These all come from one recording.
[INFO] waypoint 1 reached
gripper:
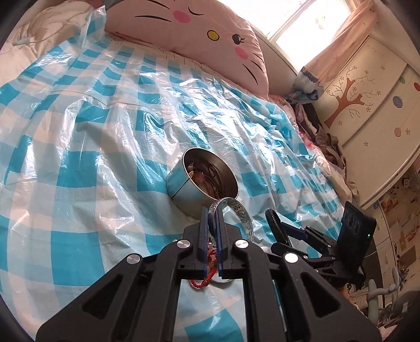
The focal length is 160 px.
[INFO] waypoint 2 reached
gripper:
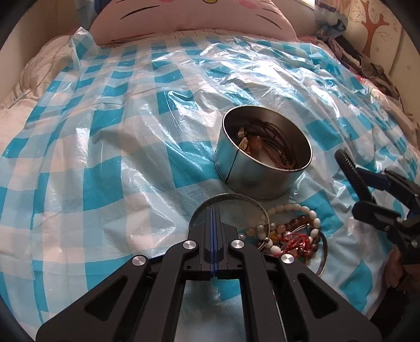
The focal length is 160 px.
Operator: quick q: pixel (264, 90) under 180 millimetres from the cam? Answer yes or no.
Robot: No
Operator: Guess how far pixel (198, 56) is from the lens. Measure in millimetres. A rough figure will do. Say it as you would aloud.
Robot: Three hundred eighty-four millimetres
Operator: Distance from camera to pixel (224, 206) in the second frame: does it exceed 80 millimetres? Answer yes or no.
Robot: Yes
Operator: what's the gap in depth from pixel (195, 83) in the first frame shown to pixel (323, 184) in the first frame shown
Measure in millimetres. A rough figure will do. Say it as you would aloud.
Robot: One hundred sixty-six millimetres
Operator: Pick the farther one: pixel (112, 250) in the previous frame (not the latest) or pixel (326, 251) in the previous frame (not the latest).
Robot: Pixel (326, 251) in the previous frame (not the latest)
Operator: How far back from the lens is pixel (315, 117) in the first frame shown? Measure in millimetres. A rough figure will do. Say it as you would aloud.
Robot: One thousand two hundred millimetres
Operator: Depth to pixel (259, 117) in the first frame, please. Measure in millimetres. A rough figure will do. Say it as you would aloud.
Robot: Six hundred eighty-nine millimetres
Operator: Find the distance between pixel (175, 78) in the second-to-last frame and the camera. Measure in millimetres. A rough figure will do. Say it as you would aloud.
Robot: Five hundred twenty millimetres
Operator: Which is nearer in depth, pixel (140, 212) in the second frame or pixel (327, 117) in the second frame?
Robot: Pixel (140, 212) in the second frame
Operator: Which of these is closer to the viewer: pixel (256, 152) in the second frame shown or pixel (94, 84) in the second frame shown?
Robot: Pixel (256, 152) in the second frame shown
